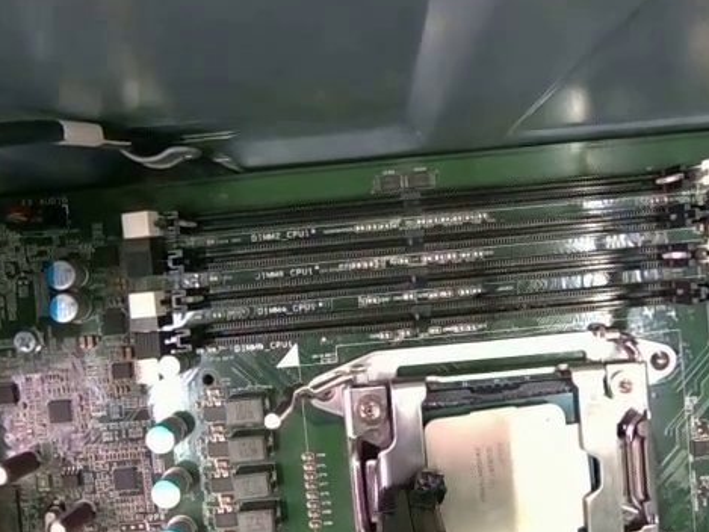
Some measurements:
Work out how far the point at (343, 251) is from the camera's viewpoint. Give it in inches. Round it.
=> about 7 inches
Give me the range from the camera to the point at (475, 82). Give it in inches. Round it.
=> about 4 inches
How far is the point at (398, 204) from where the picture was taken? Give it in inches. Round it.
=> about 7 inches
